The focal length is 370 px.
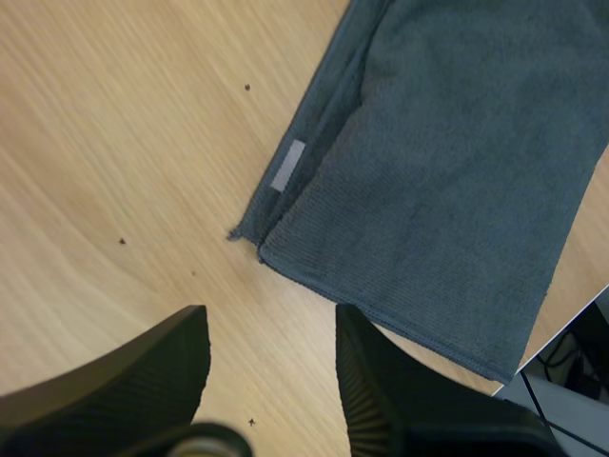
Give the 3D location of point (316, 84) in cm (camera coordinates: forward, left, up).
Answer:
(23.0, -0.3, 8.8)

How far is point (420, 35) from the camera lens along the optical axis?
0.801 ft

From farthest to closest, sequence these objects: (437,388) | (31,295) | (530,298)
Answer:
(530,298)
(31,295)
(437,388)

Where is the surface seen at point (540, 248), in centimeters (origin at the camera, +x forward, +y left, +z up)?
(26.1, -16.3, -1.6)

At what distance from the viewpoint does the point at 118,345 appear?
0.21 meters

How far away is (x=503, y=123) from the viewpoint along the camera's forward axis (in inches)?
10.13

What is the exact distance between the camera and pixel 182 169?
22.7 cm

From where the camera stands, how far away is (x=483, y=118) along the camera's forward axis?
0.25 meters

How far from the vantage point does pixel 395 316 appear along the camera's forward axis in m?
0.23

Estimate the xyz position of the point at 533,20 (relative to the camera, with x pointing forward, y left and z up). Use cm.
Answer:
(26.5, -16.1, 14.9)

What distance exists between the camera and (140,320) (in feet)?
0.70

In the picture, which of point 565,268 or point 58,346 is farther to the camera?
point 565,268

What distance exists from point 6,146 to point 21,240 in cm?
5.5

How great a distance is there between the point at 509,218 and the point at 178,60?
0.24 meters

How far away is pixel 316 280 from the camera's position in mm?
222

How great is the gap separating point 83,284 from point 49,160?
74 millimetres

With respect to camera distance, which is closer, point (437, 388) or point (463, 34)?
point (437, 388)

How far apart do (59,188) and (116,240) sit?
0.04 m

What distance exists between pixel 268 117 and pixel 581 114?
22.7cm

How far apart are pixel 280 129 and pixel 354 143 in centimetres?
5.0

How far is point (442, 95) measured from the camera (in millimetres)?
248

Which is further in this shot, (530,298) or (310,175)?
(530,298)

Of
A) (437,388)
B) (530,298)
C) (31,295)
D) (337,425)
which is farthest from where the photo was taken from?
(530,298)
